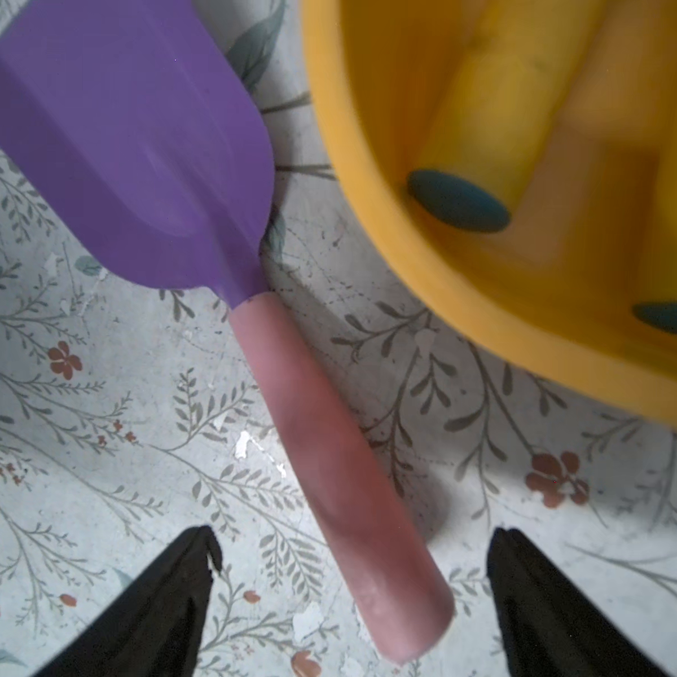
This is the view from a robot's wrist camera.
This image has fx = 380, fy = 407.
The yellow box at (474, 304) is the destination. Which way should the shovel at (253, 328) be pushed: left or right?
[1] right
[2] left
[1]
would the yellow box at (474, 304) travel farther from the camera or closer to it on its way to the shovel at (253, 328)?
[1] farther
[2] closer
[1]
